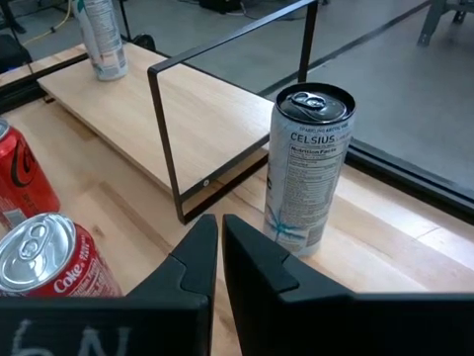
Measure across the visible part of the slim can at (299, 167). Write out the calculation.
Actual size: about 5.0 cm
Edge pixels: (269, 164), (339, 173)
Size in the image = sqrt((339 - 269)^2 + (173 - 164)^2) = 71 px
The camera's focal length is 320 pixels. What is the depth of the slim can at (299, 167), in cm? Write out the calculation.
Depth = focal length * actual size / size in the image = 320 * 5.0 / 71 = 22.5 cm
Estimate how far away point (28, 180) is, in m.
0.328
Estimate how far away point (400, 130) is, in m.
1.708
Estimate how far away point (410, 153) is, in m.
1.569
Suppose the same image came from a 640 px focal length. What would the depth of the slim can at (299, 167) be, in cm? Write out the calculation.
Depth = focal length * actual size / size in the image = 640 * 5.0 / 71 = 45.1 cm
